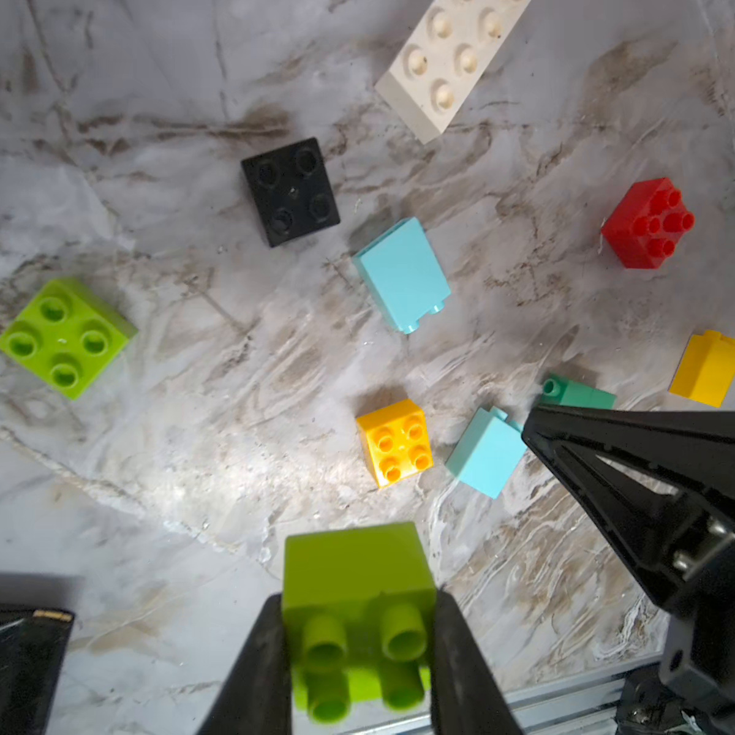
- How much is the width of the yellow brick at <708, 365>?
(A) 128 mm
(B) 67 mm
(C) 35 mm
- (C)
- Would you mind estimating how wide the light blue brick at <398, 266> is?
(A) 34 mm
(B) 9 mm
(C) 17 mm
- (A)
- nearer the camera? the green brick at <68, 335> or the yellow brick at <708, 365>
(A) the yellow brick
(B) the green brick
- (B)
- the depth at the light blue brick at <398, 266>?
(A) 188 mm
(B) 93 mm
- (A)
